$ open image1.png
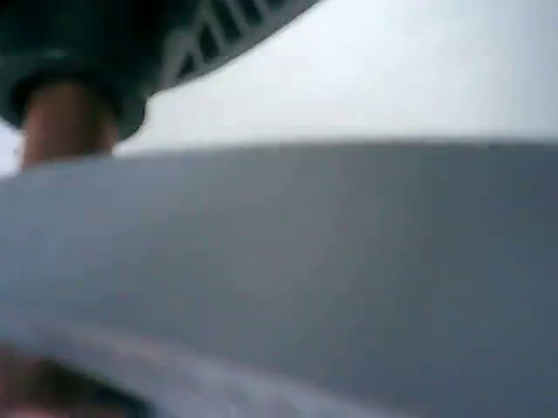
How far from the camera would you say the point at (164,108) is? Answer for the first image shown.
408 mm

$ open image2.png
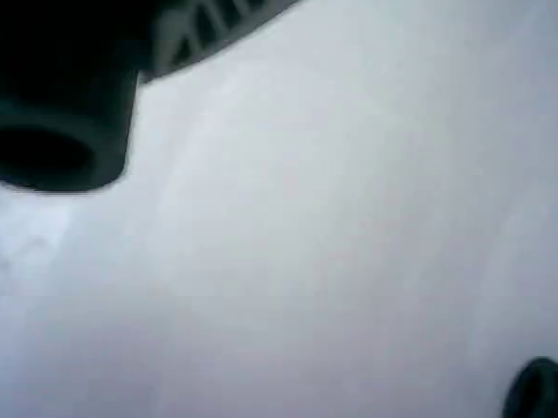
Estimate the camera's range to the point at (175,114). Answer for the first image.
408 mm

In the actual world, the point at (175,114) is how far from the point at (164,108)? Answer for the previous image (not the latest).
13 mm

